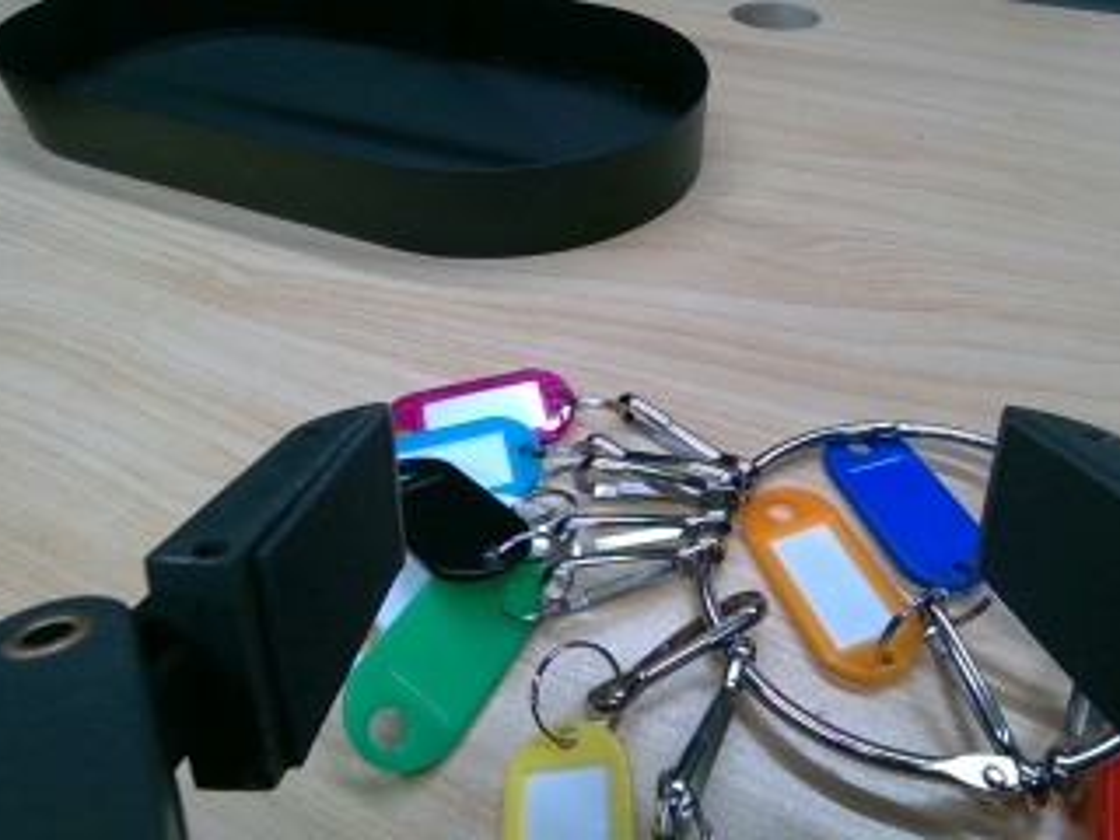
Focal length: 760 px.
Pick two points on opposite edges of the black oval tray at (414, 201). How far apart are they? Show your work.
Real size ≈ 24.9 cm
Edges: (29, 129), (701, 129)
Apparent size = 701 - 29 = 672 px
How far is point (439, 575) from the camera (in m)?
0.14
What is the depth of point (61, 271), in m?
0.23
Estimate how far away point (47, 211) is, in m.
0.26
